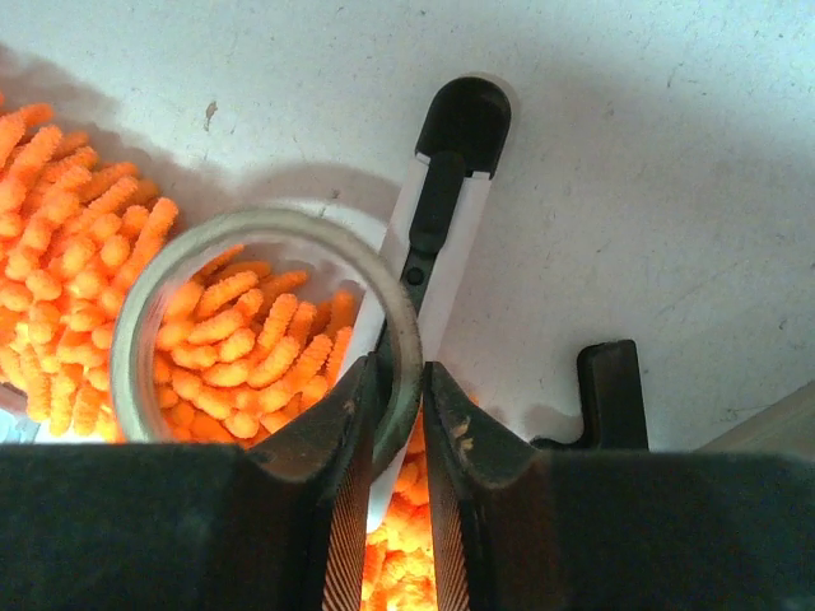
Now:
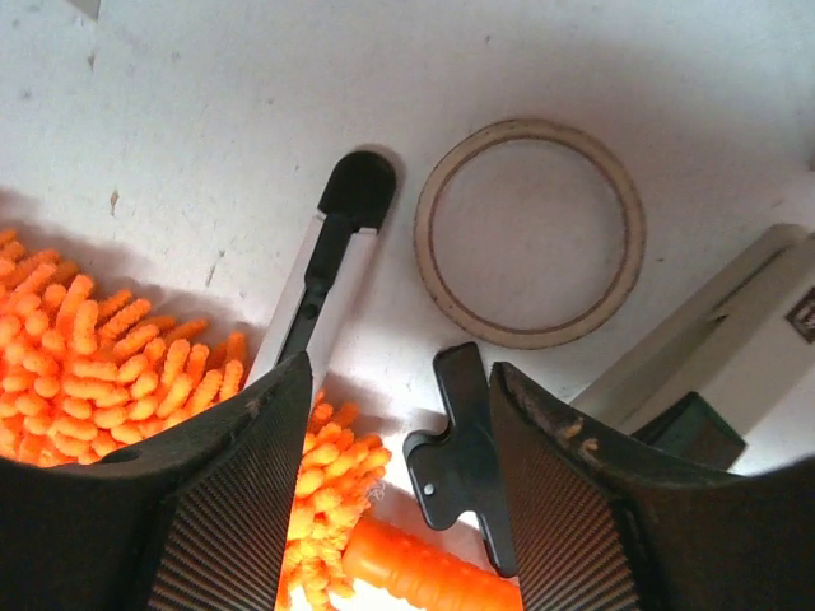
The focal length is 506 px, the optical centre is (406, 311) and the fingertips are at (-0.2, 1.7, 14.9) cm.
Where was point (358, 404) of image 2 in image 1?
[479, 396]
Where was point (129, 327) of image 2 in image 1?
[218, 270]
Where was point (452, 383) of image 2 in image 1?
[603, 387]
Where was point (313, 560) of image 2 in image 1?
[420, 580]
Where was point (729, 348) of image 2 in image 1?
out of view
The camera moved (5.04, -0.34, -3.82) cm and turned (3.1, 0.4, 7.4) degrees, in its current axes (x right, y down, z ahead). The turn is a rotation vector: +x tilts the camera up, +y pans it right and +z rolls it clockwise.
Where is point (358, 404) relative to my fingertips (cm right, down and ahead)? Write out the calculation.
Match in image 1: (479, 396)
Lens distortion: small
Without the rotation = (479, 396) rotated by (-3.1, -0.4, -7.4) degrees = (488, 414)
Parallax in x = 488 - 358 = 130 px
Pixels from centre = 488 - 406 = 82 px
Depth = (focal length * move right - pixels from centre * move ahead) / parallax = (506 * 5.04 - 82 * (-3.82)) / 130 = (2550.24 - (-313.24)) / 130 = 2863.48 / 130 = 22.0 cm
Right of the camera = (x - centre x) * depth / focal length = (358 - 406) * 22.0 / 506 = -2.1 cm
Down from the camera = (y - centre y) * depth / focal length = (404 - 311) * 22.0 / 506 = 4.0 cm
Offset = (right, down, depth) - fingertips = (-2.1, 4.0, 22.0) - (-0.2, 1.7, 14.9) = (-1.9, 2.3, 7.1) cm
Between the fingers? no
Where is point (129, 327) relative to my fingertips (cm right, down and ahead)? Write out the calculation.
Match in image 1: (218, 270)
Lens distortion: small
Without the rotation = (218, 270) rotated by (-3.1, -0.4, -7.4) degrees = (212, 322)
Parallax in x = 212 - 129 = 83 px
Pixels from centre = 212 - 406 = -194 px
Depth = (focal length * move right - pixels from centre * move ahead) / parallax = (506 * 5.04 - (-194) * (-3.82)) / 83 = (2550.24 - 741.08) / 83 = 1809.16 / 83 = 21.8 cm
Right of the camera = (x - centre x) * depth / focal length = (129 - 406) * 21.8 / 506 = -11.9 cm
Down from the camera = (y - centre y) * depth / focal length = (327 - 311) * 21.8 / 506 = 0.7 cm
Offset = (right, down, depth) - fingertips = (-11.9, 0.7, 21.8) - (-0.2, 1.7, 14.9) = (-11.7, -1.0, 6.9) cm
Between the fingers? no
